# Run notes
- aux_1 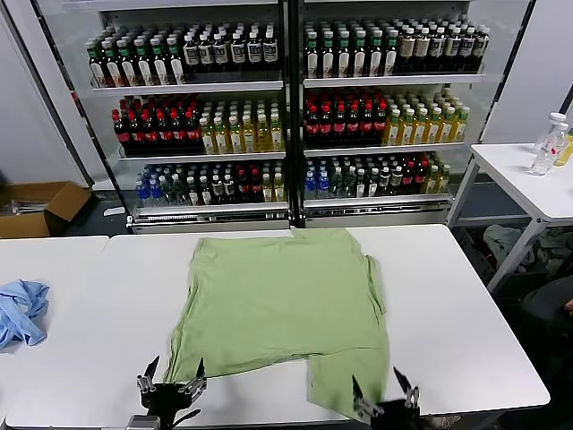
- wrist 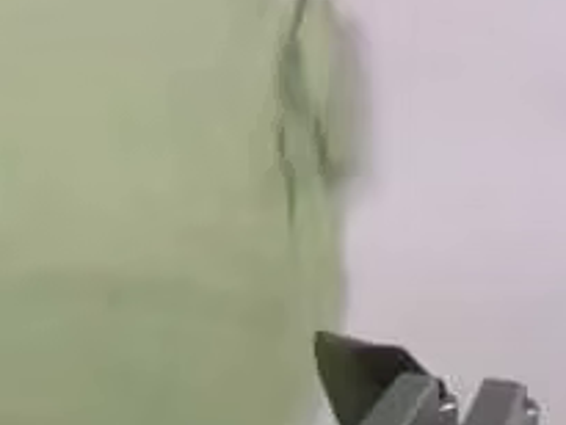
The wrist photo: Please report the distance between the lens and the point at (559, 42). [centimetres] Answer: 45.3 centimetres.
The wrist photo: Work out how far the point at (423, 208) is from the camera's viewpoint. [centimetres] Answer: 33.6 centimetres.
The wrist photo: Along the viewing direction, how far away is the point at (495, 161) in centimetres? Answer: 36.6 centimetres.
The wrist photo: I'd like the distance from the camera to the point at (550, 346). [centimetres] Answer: 28.9 centimetres.
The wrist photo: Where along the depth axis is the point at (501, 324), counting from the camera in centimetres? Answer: 29.3 centimetres.
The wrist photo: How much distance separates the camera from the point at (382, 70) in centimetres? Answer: 41.2 centimetres.
